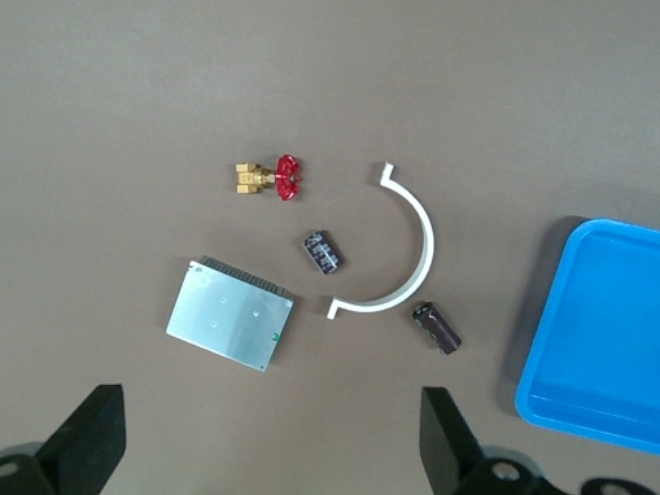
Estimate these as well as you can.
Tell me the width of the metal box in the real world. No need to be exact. 13 cm
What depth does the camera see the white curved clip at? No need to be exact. 59 cm
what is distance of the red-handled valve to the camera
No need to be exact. 58 cm
